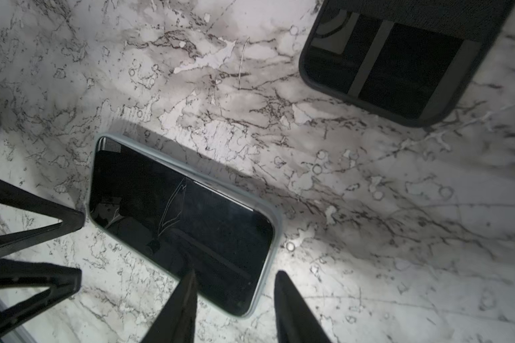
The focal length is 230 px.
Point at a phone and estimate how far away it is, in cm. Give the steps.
Location: (186, 219)
Edge pixels: (156, 265), (199, 173)
Size in pixels = √((199 - 156)² + (265 - 173)²) = 102 px
True size ≈ 7.4 cm
Distance from the camera = focal length · true size / size in pixels = 230 · 7.4 / 102 = 16.7 cm
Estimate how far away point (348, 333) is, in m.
0.129
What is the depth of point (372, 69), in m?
0.111
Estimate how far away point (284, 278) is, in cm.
8.6
